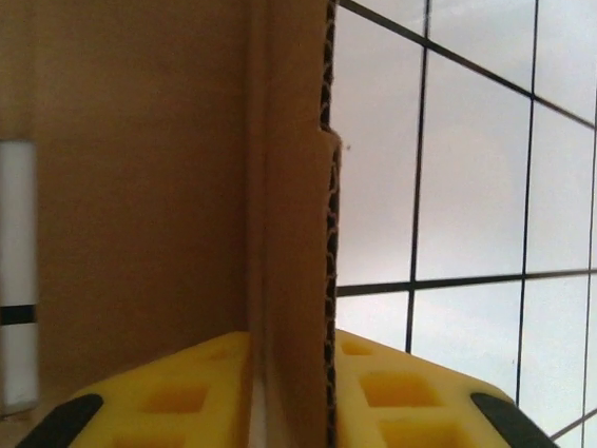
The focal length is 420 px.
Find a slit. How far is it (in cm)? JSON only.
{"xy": [16, 269], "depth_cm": 8.8}
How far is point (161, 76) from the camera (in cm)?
10.6
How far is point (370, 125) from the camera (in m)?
0.15
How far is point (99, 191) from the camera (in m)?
0.10
